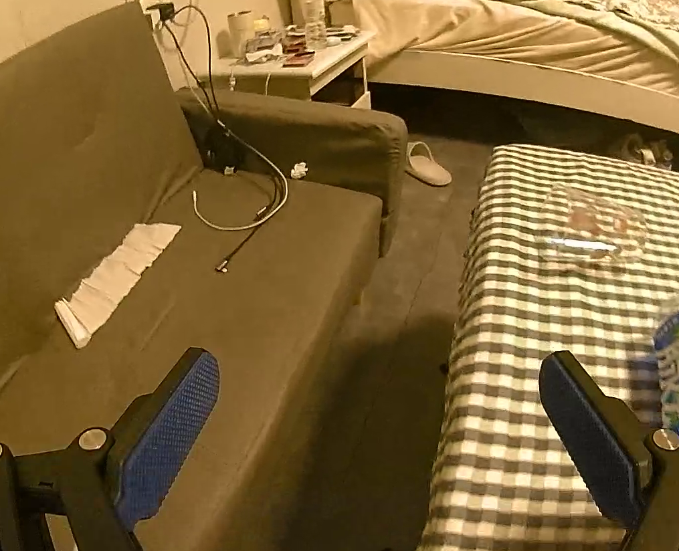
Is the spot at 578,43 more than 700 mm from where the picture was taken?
Yes
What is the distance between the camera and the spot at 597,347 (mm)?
Maybe 287 mm.
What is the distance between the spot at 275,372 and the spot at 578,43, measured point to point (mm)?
It's about 1339 mm.
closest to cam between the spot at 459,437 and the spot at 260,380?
Should be the spot at 459,437.
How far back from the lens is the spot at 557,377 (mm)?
Depth: 100 mm.
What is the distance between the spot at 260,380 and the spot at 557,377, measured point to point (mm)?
I'd say 497 mm.
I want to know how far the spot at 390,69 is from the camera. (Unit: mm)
1361 mm from the camera.
